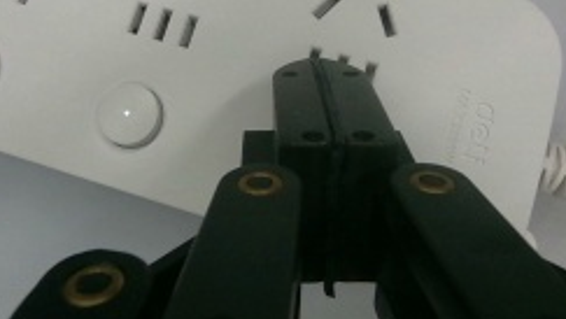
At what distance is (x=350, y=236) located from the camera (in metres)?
0.083

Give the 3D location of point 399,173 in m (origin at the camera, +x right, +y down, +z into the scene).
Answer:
(0.018, 0.002, 0.078)

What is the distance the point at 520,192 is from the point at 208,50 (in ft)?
0.249

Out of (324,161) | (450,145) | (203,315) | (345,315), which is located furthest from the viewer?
(345,315)

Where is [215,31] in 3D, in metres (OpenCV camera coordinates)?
(-0.016, -0.030, 0.118)

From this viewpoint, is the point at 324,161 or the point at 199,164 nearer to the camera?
the point at 324,161

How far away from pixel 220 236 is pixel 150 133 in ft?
0.190

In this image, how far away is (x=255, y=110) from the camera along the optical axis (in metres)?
0.115

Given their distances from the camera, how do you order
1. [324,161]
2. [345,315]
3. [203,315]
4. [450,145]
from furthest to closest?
[345,315] → [450,145] → [324,161] → [203,315]

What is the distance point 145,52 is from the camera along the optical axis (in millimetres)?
119

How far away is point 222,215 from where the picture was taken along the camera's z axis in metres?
0.068

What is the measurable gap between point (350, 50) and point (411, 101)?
18mm

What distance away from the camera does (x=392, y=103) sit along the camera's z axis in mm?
112

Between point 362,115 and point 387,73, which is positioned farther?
point 387,73

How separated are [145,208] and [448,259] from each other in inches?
4.04

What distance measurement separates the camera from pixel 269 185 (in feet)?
0.248

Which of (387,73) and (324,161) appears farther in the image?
(387,73)

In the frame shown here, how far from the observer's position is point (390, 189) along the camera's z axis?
0.075m

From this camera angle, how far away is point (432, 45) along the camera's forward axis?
0.113 m

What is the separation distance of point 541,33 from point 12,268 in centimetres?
15.1

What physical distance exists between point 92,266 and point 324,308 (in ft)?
0.286

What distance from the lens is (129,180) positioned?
0.115 meters

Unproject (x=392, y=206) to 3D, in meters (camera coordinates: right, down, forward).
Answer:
(0.016, 0.007, 0.074)
